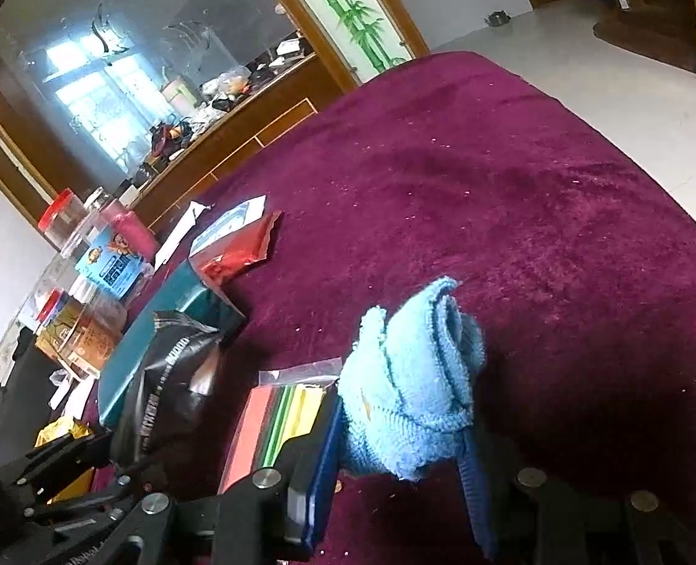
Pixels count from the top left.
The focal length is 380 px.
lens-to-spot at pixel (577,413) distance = 109 mm
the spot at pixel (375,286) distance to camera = 227 mm
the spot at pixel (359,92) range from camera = 567 mm
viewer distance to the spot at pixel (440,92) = 391 mm
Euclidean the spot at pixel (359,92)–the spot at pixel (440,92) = 215 mm
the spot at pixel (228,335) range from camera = 273 mm
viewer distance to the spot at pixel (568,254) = 154 mm
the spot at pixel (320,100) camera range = 1099 mm
